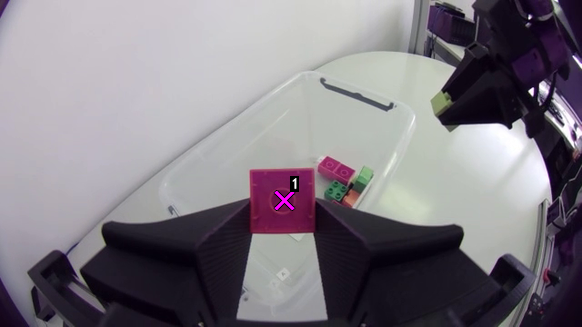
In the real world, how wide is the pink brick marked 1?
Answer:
Approx. 0.033 m
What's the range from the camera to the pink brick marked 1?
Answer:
Approx. 0.103 m
